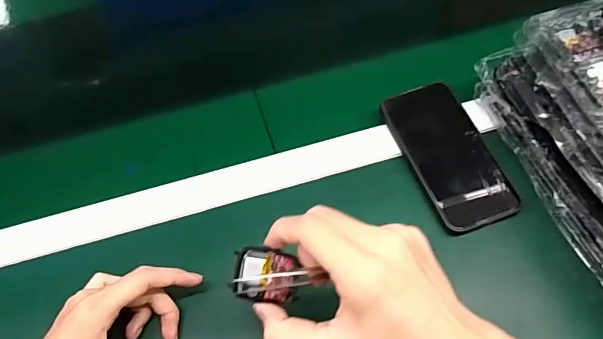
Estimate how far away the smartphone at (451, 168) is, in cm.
44.7
